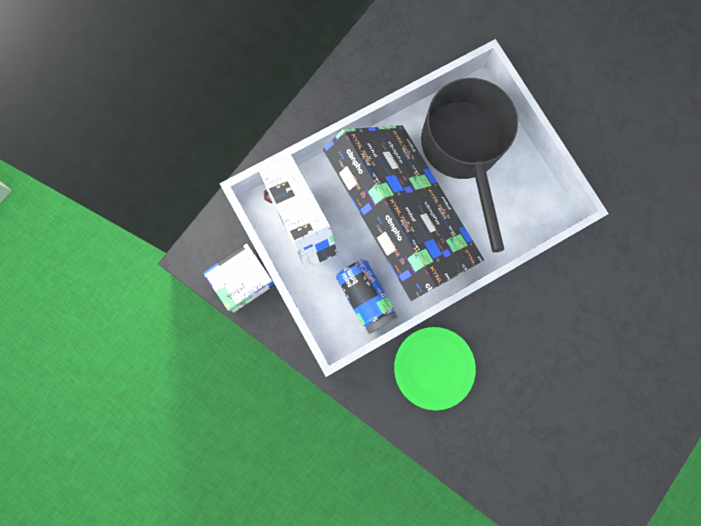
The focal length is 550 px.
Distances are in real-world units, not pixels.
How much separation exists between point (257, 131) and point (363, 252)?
0.91 m

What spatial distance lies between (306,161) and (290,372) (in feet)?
3.15

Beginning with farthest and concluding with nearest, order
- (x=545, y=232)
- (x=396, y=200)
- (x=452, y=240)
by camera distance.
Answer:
(x=545, y=232)
(x=452, y=240)
(x=396, y=200)

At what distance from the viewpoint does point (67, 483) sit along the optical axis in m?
1.79

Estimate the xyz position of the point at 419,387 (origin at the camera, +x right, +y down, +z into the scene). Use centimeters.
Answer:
(12.8, 23.3, 102.7)

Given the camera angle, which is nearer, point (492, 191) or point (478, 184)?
point (478, 184)

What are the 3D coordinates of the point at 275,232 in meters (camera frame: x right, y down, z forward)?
(-0.146, -0.060, 1.072)

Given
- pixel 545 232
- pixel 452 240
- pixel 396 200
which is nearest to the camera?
pixel 396 200

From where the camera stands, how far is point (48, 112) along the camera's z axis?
95.3 cm

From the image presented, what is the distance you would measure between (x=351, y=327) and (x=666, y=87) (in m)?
0.82

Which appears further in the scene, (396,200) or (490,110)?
(490,110)

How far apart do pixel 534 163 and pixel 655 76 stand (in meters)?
0.33

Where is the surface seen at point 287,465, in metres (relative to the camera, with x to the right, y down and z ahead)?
(-0.208, 0.667, 1.809)

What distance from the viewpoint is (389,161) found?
3.186ft

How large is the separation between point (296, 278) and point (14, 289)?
52.35 inches

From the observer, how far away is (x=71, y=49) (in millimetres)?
907

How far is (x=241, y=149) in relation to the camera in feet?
5.88

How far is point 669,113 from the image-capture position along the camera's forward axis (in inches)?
44.51

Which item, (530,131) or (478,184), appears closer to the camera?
(478,184)

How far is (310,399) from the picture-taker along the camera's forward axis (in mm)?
1844

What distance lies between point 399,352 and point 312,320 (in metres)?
0.18

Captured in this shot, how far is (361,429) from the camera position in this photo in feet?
6.01

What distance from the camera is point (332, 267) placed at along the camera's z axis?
106.3 centimetres
